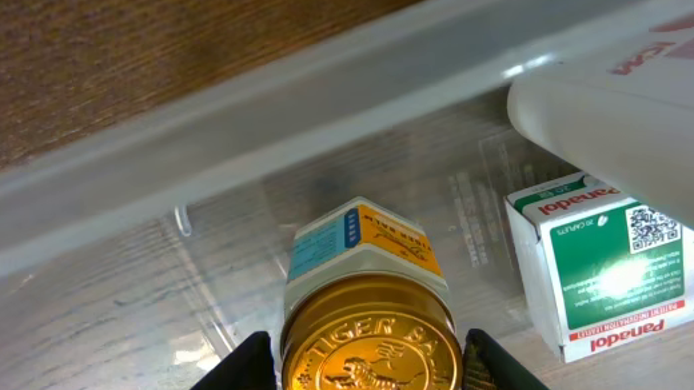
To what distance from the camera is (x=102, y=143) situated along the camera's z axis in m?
0.129

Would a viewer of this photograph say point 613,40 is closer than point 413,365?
No

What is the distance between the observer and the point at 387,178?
13.5 centimetres

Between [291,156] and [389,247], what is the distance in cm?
4.6

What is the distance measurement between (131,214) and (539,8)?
0.135m

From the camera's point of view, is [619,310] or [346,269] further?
[619,310]

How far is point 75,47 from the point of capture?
0.393 feet

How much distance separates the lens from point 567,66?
96mm

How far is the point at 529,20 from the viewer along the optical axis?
0.393 ft

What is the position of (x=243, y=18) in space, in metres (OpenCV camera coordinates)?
(-0.028, -0.047, 0.118)

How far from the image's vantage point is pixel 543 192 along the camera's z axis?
12.2cm

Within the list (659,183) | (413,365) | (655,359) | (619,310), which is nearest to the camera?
(659,183)

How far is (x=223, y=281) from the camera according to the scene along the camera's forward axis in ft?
0.477

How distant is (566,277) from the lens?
0.114m

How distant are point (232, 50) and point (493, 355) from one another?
100mm

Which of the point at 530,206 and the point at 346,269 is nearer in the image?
the point at 346,269

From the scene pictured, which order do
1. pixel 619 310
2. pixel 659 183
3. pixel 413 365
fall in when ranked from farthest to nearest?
pixel 619 310 → pixel 413 365 → pixel 659 183

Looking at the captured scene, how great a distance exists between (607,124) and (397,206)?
0.235 ft

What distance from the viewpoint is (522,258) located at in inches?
5.25

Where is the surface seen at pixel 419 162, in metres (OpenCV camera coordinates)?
(0.023, -0.010, 0.133)

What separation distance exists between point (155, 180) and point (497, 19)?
110 mm

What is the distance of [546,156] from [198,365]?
0.139 m

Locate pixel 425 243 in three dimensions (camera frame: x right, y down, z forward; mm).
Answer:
(22, 14, 120)
